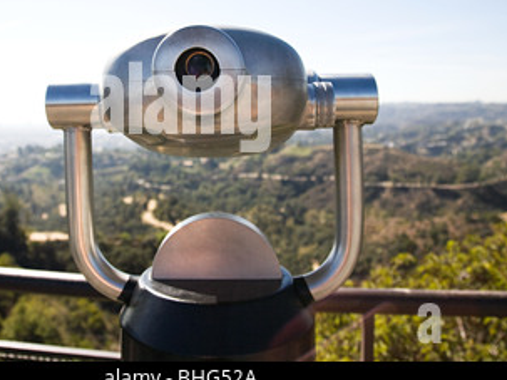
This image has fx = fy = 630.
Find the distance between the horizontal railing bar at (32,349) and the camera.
171.5 cm
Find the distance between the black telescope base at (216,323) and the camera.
89.5 cm
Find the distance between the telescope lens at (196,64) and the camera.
85.3 cm
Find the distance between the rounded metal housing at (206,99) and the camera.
80.8 cm
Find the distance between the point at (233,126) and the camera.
84.4 cm
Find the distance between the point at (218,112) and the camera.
82.4 cm
